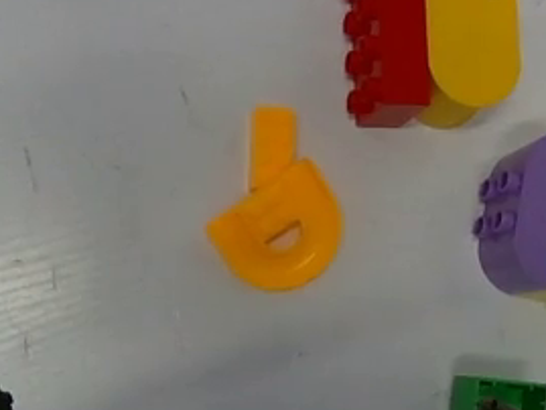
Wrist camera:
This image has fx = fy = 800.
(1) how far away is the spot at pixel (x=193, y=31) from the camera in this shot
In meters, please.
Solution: Close to 0.323 meters.
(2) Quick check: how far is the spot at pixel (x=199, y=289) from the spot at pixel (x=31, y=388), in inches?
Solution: It's about 2.9 inches.
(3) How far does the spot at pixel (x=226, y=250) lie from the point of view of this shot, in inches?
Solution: I'd say 11.9 inches.
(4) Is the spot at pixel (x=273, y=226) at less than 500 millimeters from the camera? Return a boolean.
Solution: true
